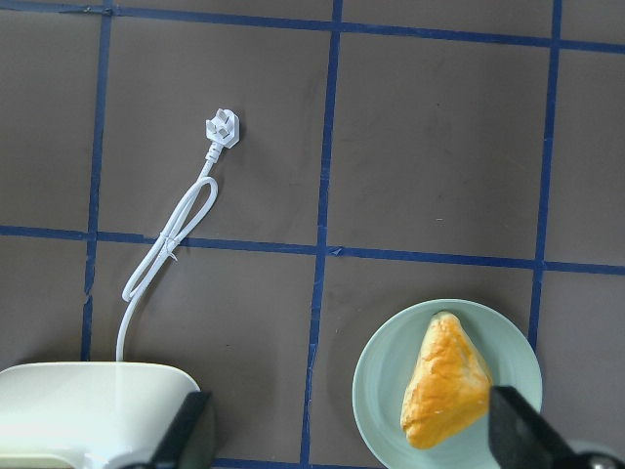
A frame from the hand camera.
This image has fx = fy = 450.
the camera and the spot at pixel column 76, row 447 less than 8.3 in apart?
No
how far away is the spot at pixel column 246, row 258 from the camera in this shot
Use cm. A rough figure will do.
49 cm
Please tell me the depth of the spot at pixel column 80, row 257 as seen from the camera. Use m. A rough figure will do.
0.49 m
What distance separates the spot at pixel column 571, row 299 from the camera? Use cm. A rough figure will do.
49 cm
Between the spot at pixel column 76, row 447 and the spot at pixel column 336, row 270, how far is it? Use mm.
280 mm
